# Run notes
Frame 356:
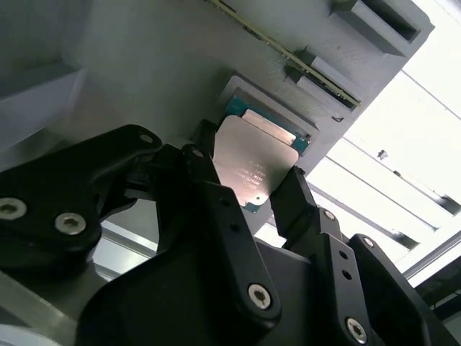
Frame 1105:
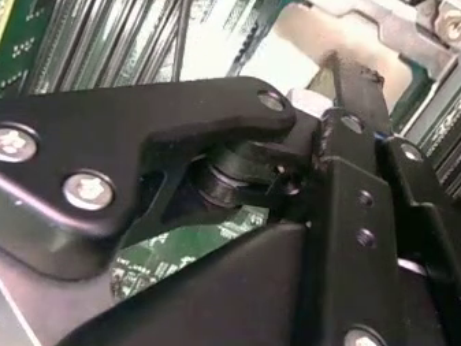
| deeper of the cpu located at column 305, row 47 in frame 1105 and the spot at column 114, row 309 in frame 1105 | the cpu located at column 305, row 47 in frame 1105 |
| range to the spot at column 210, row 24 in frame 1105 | 6 inches |
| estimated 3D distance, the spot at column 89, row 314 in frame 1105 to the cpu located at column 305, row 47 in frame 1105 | 4 inches |
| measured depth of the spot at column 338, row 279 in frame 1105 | 3 inches |
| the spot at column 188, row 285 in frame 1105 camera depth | 3 inches |
